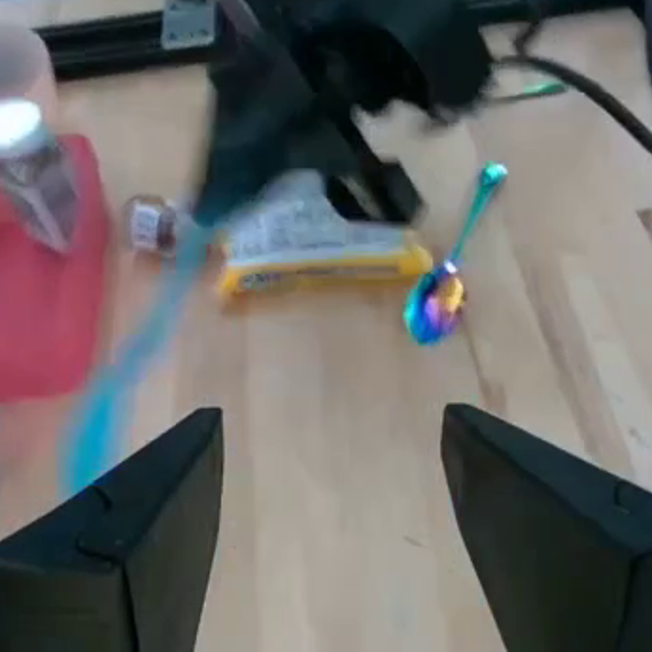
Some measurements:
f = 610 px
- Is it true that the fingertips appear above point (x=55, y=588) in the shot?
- Yes.
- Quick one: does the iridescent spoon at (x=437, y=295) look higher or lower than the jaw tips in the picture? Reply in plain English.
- The iridescent spoon at (x=437, y=295) is higher in the picture.
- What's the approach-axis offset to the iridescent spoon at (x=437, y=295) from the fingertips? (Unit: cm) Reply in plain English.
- 27.7 cm.
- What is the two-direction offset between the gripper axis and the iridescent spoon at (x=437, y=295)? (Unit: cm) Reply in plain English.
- Move 9.5 cm to the right and 6.5 cm down.
